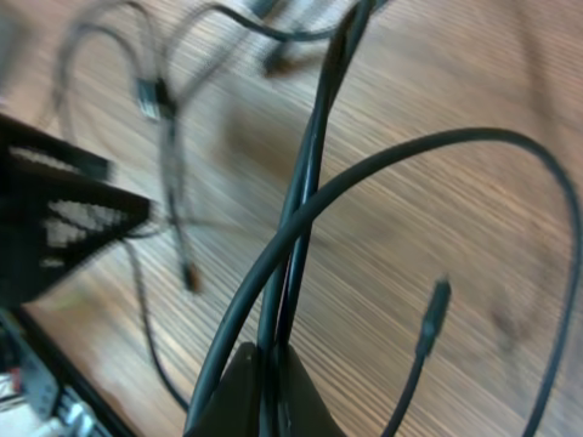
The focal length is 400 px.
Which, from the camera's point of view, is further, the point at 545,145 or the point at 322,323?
the point at 322,323

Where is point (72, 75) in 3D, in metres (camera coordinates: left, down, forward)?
(0.197, -0.128, 0.339)

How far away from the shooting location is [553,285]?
0.20m

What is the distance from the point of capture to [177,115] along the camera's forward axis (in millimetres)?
293

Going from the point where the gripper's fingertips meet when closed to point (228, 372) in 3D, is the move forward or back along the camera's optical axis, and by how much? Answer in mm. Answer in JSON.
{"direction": "back", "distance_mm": 20}

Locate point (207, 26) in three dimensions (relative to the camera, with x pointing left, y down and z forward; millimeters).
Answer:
(59, -134, 270)

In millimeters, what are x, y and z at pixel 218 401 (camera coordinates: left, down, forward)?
(12, 30, 64)

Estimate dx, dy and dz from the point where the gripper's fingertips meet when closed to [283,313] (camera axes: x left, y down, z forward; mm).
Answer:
(-4, -11, 1)

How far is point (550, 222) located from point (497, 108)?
0.06 metres

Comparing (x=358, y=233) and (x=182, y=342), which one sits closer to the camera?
(x=358, y=233)

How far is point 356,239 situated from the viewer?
0.24 metres

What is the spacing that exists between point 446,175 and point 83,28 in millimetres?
315

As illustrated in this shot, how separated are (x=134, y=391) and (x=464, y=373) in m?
0.30

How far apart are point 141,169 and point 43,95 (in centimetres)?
14.6

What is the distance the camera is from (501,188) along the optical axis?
0.680 feet

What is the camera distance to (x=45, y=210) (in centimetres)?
17.0

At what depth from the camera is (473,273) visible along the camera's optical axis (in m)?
0.22

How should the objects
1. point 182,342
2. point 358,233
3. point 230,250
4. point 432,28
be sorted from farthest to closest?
point 182,342
point 230,250
point 358,233
point 432,28

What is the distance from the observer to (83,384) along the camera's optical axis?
39.5cm

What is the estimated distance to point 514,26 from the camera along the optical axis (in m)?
0.19

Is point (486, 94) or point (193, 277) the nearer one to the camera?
point (486, 94)

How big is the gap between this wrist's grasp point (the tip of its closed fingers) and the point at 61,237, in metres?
0.14

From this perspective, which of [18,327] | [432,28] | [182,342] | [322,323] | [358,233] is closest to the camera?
[432,28]

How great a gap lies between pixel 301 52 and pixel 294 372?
0.21m

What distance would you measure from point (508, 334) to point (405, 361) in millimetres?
60

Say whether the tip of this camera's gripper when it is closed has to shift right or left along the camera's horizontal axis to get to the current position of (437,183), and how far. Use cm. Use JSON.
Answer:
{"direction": "right", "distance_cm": 8.6}

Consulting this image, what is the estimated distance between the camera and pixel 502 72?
19.9 cm
